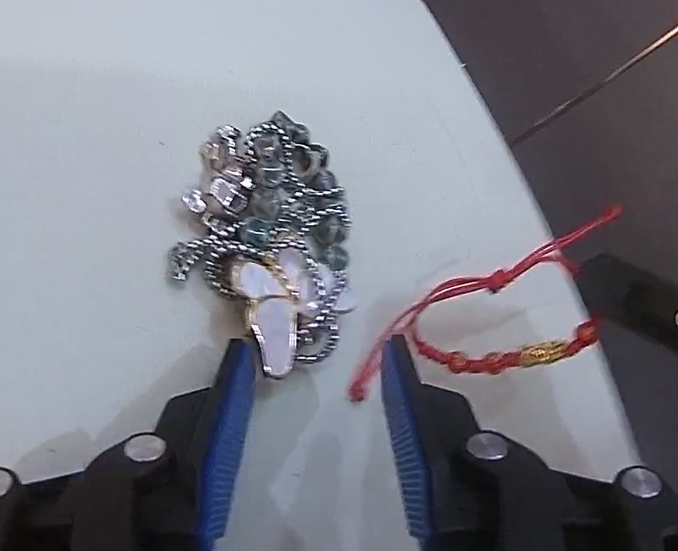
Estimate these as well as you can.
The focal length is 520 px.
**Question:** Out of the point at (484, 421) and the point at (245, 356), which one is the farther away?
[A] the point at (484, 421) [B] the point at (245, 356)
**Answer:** A

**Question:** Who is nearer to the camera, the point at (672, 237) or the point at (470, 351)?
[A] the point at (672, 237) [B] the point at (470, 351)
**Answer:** B

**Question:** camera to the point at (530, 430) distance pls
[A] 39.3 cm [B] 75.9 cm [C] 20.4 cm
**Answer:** C

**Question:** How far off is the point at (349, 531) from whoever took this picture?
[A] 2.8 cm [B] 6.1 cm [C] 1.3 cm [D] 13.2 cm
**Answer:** D

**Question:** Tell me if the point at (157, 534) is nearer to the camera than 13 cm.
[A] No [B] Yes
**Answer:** B

